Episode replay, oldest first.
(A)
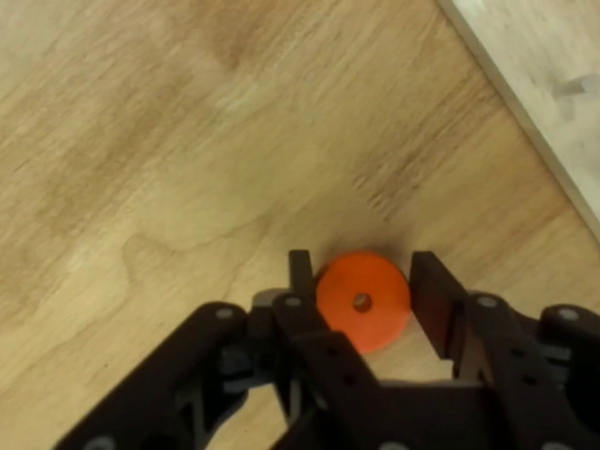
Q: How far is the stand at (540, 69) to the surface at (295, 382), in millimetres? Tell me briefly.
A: I get 139 mm.
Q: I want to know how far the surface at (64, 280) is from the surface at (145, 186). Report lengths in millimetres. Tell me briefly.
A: About 57 mm apart.
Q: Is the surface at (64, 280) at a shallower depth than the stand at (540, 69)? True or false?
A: False.
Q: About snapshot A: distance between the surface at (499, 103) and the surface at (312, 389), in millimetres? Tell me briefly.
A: I get 141 mm.
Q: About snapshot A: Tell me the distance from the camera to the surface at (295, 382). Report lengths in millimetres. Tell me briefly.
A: The depth is 104 mm.
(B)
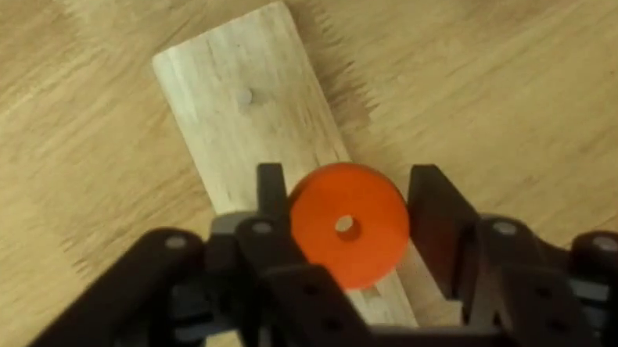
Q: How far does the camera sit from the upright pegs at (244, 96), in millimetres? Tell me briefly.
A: 209 mm or so.
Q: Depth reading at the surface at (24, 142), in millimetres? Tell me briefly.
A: I'd estimate 214 mm.
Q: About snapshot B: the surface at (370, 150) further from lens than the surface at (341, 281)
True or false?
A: True.
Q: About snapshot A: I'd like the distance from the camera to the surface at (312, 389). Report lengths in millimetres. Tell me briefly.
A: Its depth is about 88 mm.
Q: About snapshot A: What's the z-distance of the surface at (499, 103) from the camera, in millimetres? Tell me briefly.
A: 180 mm from the camera.
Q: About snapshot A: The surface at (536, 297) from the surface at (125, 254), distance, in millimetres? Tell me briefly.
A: That's roughly 170 mm.
